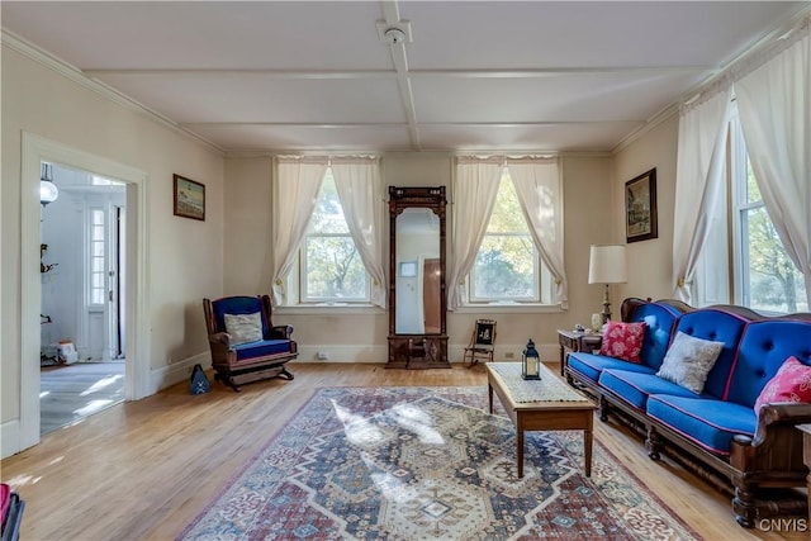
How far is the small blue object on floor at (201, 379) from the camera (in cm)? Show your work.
Edges: (197, 363), (197, 394)
True size: about 32.3 cm
Size in the image = 394 - 363 = 31 px
Focal length: about 400 px
Depth = focal length * true size / size in the image = 400 * 32.3 / 31 = 416.8 cm
